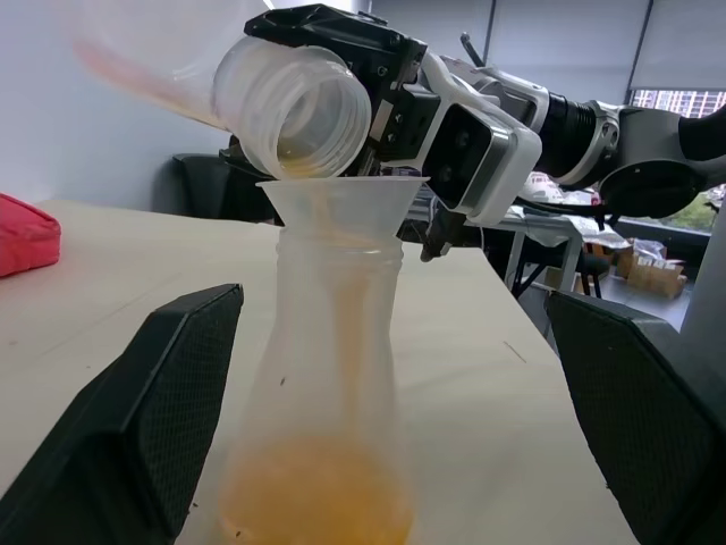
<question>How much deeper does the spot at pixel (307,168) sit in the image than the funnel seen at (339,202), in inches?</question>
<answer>1.2</answer>
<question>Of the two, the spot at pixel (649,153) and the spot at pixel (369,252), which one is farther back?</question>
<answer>spot at pixel (649,153)</answer>
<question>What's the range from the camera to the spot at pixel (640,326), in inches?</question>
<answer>2.8</answer>
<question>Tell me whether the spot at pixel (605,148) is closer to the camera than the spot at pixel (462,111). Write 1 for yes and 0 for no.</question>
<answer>0</answer>
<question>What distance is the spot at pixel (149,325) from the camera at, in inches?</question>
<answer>2.9</answer>
